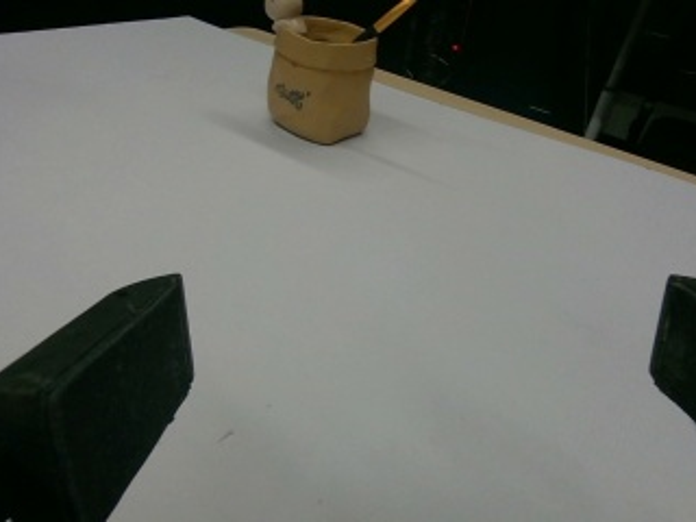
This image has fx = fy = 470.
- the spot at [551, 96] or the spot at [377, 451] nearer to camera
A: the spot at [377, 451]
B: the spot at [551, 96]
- A: the spot at [377, 451]
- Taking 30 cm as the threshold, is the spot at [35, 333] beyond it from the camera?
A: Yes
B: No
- B: No
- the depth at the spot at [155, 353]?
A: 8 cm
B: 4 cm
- A: 8 cm
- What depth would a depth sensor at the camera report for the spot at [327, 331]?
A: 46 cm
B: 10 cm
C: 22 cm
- C: 22 cm
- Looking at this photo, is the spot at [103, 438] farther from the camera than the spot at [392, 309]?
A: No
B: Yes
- A: No
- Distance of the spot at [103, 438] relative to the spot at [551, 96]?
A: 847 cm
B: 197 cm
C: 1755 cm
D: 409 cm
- B: 197 cm
